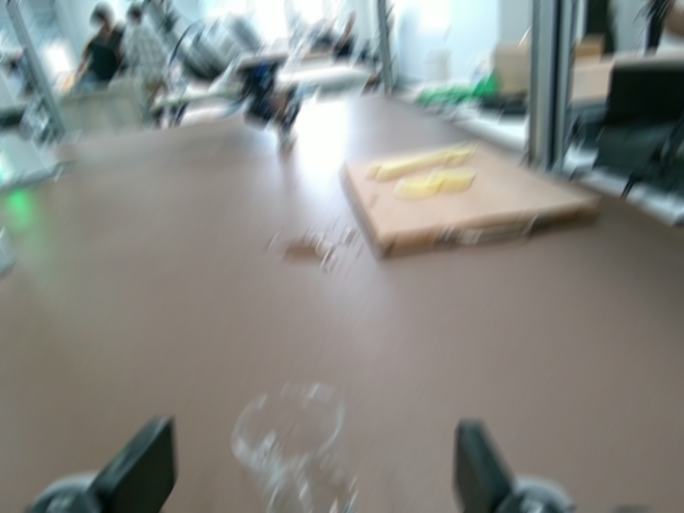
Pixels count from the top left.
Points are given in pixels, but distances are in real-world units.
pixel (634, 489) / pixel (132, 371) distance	33 centimeters
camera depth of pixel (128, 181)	96 centimeters
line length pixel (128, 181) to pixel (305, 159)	36 centimeters
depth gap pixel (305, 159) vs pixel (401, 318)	55 centimeters
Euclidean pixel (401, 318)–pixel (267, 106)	78 centimeters
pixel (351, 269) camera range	47 centimeters
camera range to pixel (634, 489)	22 centimeters
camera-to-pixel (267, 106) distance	103 centimeters
